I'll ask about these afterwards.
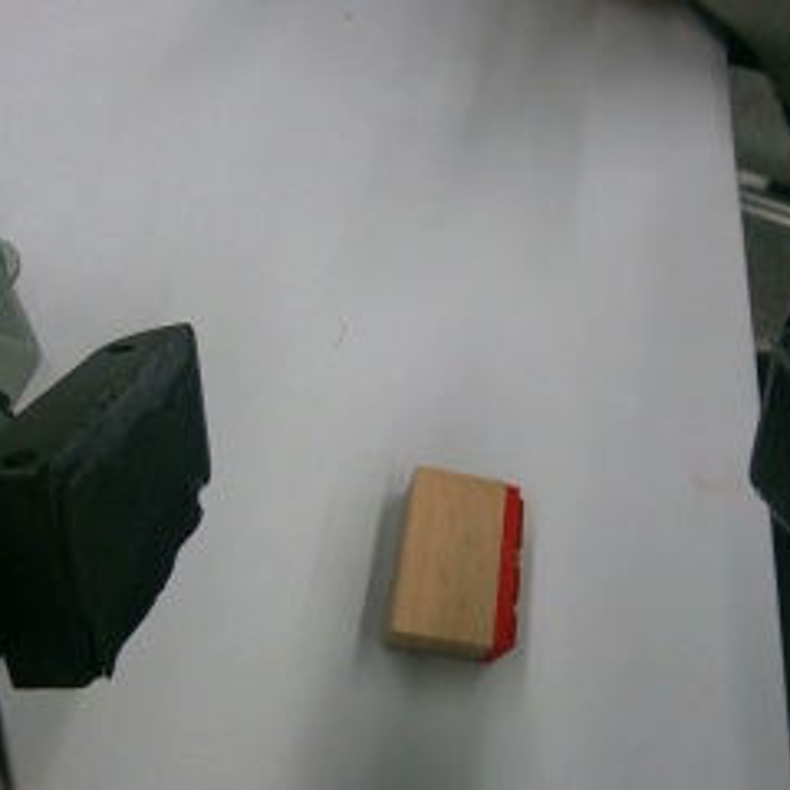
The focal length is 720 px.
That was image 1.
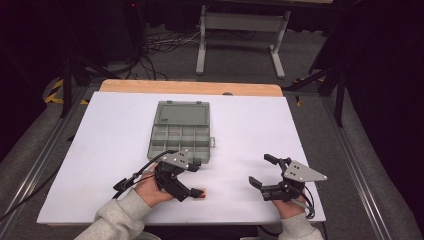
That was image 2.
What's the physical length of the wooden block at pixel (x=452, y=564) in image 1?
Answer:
I make the wooden block at pixel (x=452, y=564) in image 1 about 37 mm.
